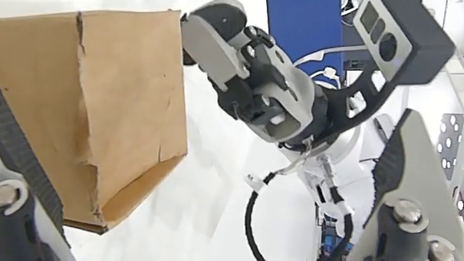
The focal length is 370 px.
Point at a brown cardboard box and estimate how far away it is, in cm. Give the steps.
Pixel: (91, 87)
Opposite edges: (53, 15), (69, 224)
Span in pixels = √((69 - 53)² + (224 - 15)²) = 210 px
Physical span ≈ 8.3 cm
Depth = focal length × physical span / span in pixels = 370 × 8.3 / 210 = 14.6 cm
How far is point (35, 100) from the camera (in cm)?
14.1
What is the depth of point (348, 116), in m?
0.296
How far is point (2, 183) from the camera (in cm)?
8.3
